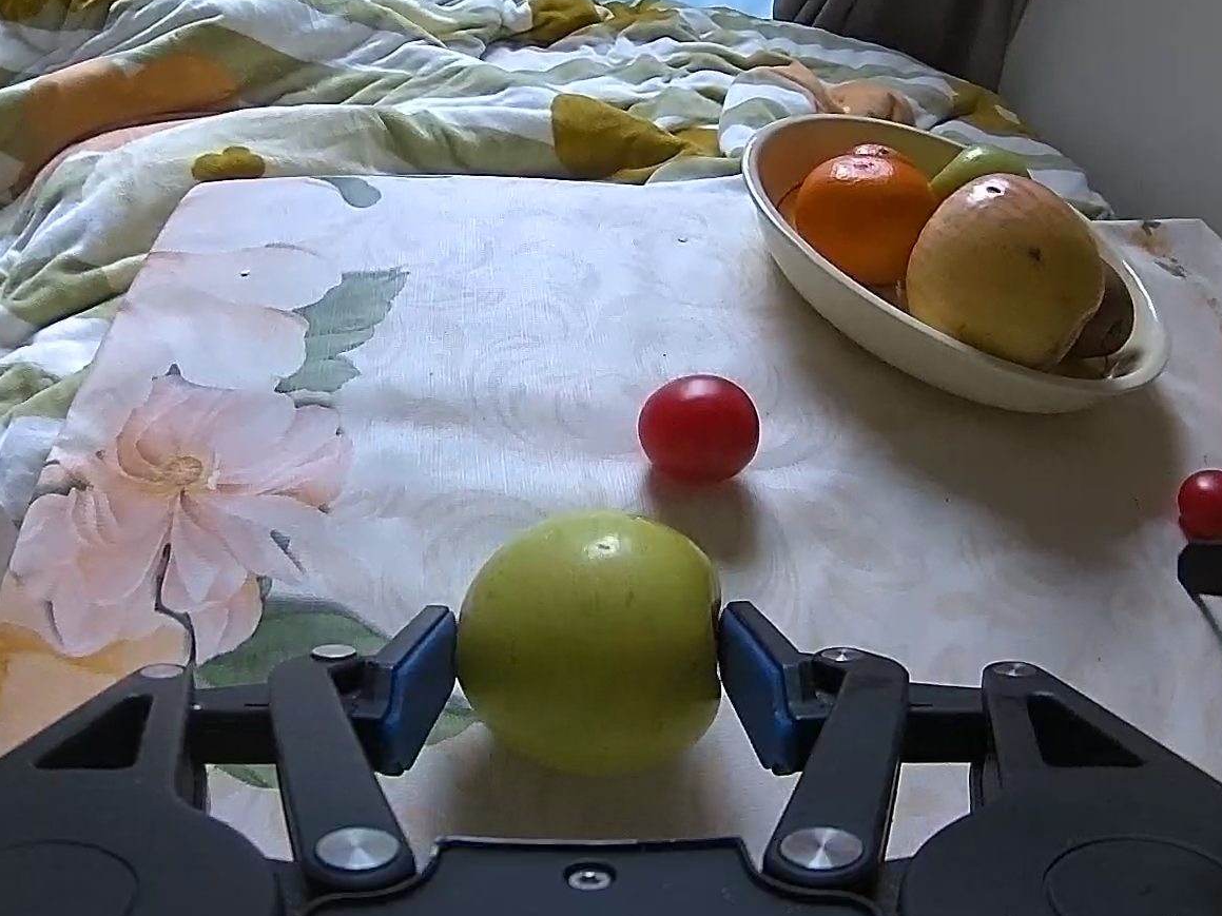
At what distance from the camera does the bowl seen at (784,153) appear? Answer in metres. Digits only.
0.32
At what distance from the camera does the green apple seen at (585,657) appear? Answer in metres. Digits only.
0.12
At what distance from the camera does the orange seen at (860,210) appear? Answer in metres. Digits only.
0.26
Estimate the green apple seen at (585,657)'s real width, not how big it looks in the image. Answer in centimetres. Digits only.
4
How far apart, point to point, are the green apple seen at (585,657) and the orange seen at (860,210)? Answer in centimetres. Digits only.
20
